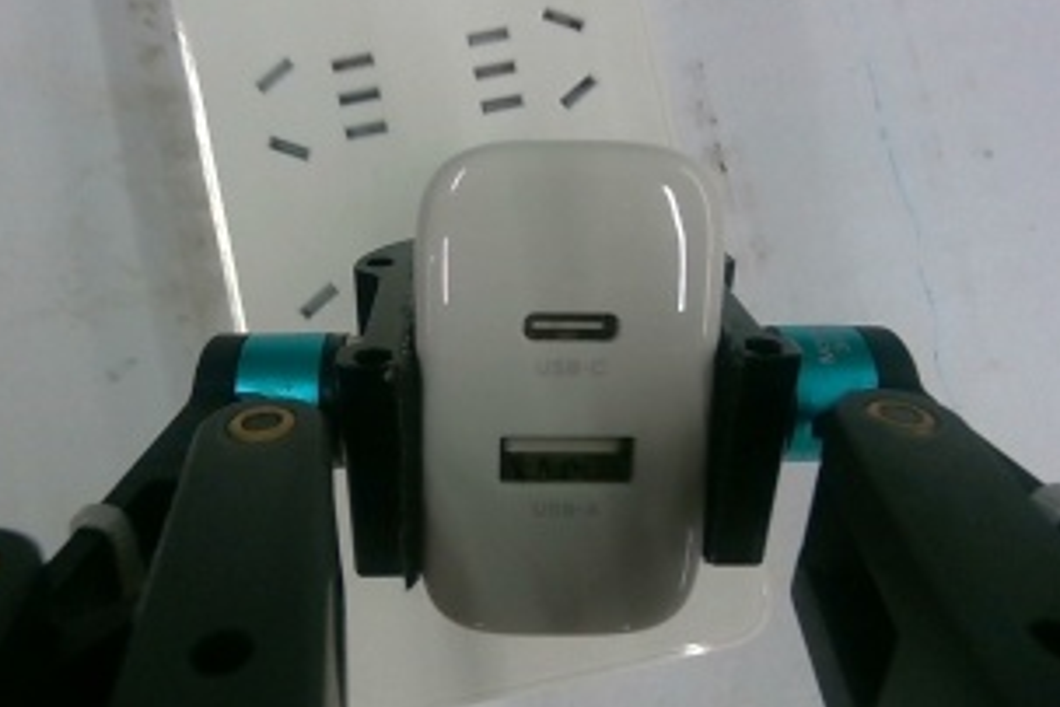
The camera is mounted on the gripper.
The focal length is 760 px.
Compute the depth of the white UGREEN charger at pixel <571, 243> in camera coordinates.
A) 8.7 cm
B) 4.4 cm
A) 8.7 cm
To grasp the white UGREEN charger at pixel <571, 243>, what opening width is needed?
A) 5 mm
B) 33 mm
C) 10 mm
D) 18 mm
B) 33 mm
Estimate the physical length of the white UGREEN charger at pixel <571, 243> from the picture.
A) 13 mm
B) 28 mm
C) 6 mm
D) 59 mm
D) 59 mm
